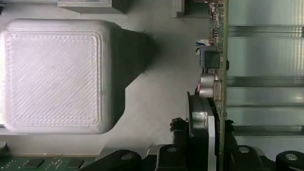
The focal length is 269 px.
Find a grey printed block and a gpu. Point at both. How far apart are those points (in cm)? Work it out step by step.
Grey printed block: at (50, 80), depth ~ 6.3 cm
Gpu: at (218, 53), depth ~ 13.6 cm
Gap in the image plane ~ 4.9 cm
Depth gap = 13.6 - 6.3 = 7.3 cm
Distance = sqrt(gap in the image plane**2 + depth gap**2) = sqrt(4.9**2 + 7.3**2) = 8.8 cm
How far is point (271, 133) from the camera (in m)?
0.213
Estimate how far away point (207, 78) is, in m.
0.143
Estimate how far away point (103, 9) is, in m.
0.172
